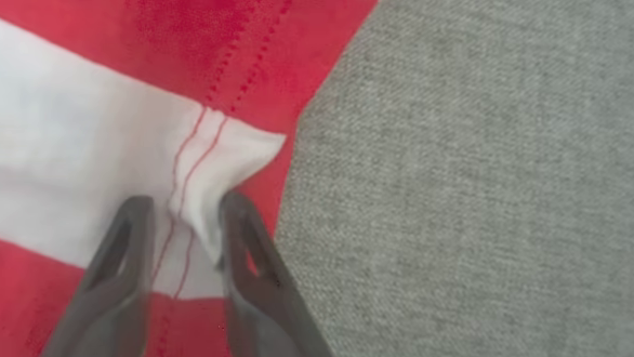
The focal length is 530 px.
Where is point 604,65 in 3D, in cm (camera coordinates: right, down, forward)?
(6.2, -2.5, 13.1)

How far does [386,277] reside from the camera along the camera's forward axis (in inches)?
4.40

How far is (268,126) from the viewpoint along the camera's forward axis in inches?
4.12

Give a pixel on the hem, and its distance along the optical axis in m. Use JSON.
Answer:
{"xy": [206, 139], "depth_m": 0.100}

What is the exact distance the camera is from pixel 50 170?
89 mm

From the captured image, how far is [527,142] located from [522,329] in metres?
0.039

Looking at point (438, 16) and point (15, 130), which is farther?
point (438, 16)

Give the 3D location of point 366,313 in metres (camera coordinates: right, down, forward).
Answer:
(0.009, 0.027, 0.110)

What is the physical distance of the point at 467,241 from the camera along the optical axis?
0.117 meters

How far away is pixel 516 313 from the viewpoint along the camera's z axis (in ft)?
0.384

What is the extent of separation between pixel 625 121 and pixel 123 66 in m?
0.108

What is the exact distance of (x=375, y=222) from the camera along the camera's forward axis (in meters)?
0.113

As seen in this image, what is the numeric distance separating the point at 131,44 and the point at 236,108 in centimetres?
2.3

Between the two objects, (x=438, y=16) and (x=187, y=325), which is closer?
(x=187, y=325)

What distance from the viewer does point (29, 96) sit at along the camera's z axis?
0.088m

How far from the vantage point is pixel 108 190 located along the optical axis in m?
0.093

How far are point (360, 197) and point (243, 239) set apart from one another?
1.37 inches

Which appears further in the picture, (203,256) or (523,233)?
(523,233)
